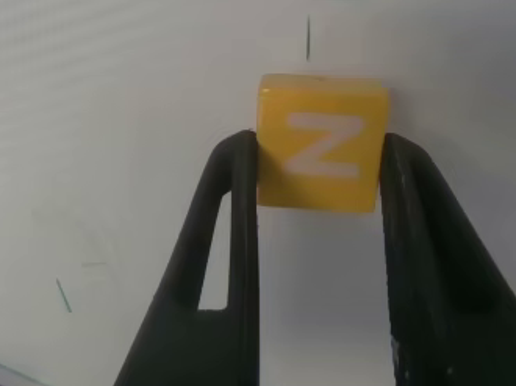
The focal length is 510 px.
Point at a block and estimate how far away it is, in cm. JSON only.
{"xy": [321, 113], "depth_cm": 12.1}
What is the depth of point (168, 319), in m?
0.081
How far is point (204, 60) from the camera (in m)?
0.138
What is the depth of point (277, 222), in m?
0.158
